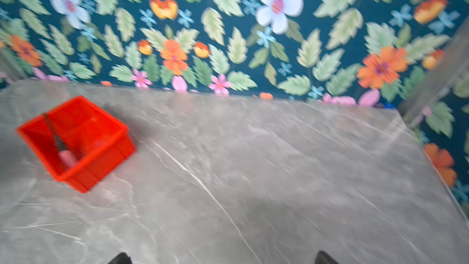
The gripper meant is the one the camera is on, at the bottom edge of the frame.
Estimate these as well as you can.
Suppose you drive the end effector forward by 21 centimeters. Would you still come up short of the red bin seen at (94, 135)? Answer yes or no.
yes
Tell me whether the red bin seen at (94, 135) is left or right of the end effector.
left
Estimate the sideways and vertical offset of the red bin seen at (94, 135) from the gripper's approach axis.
27.5 centimeters left and 5.4 centimeters down
